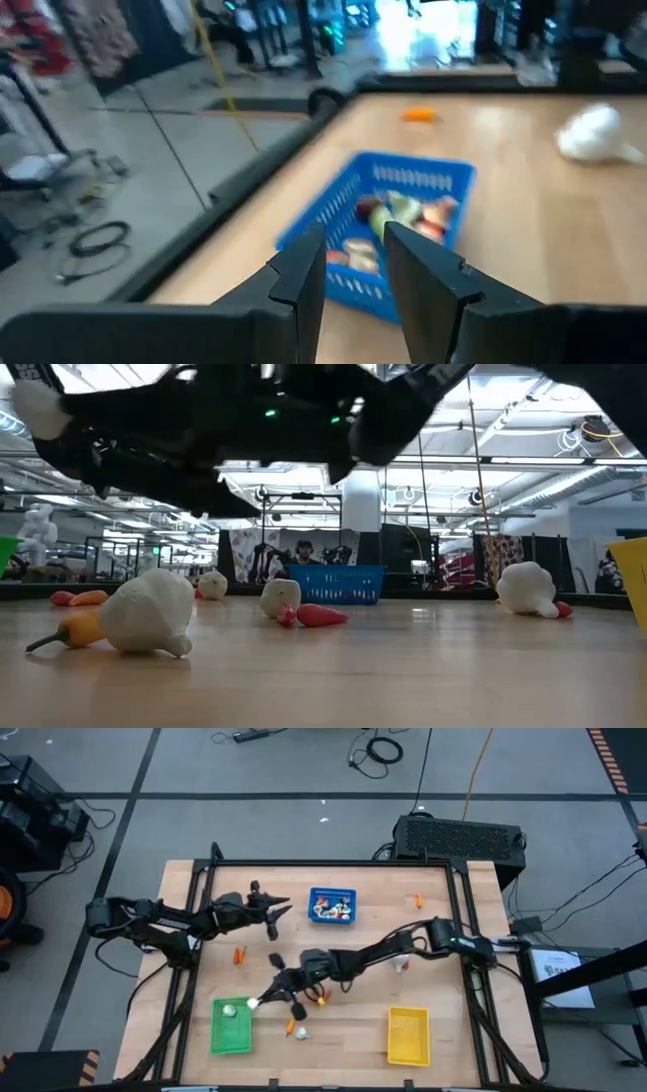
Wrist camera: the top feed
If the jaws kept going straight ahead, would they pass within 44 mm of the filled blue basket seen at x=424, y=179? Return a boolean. false
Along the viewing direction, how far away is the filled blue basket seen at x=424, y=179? Somewhere near 308 mm.
